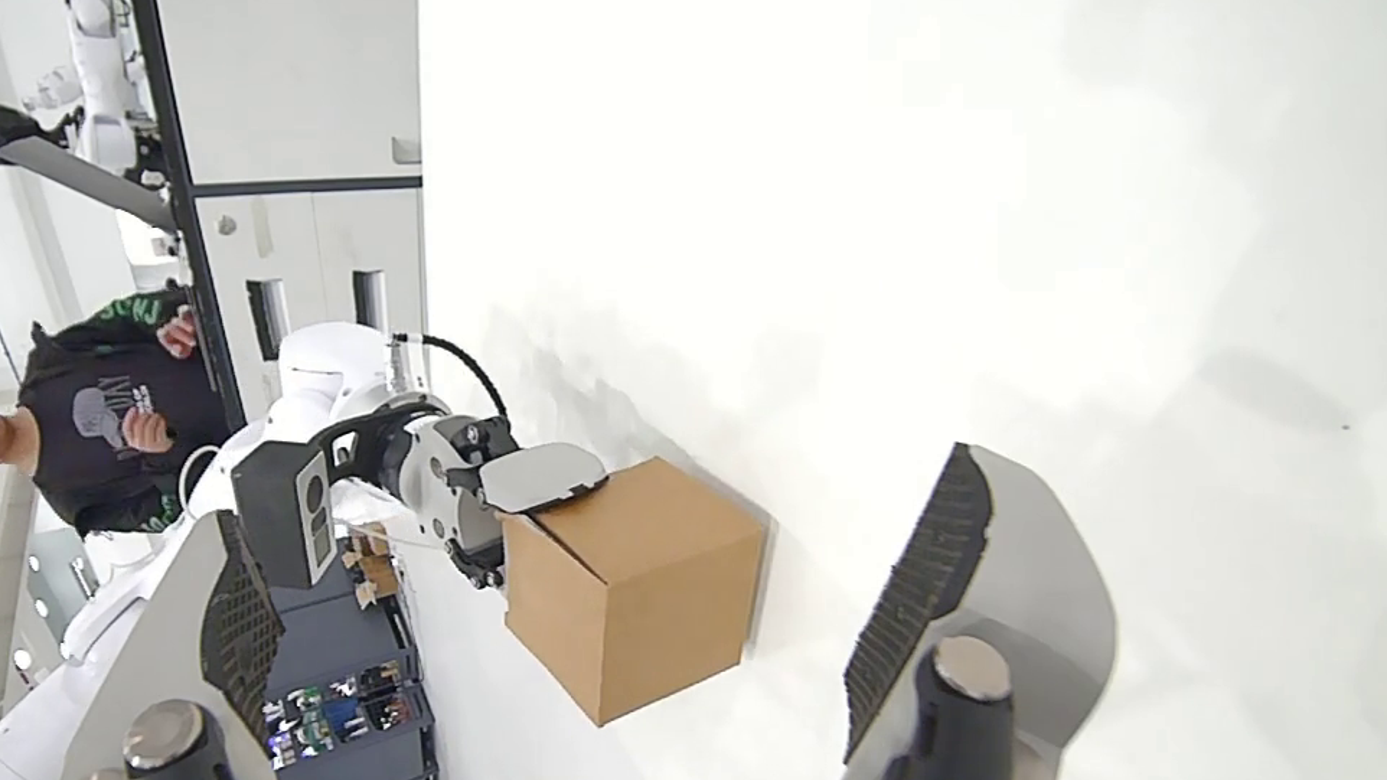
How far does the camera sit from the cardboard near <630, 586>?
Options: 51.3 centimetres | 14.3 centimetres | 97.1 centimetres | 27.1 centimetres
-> 27.1 centimetres
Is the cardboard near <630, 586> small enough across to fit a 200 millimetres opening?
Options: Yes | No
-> Yes
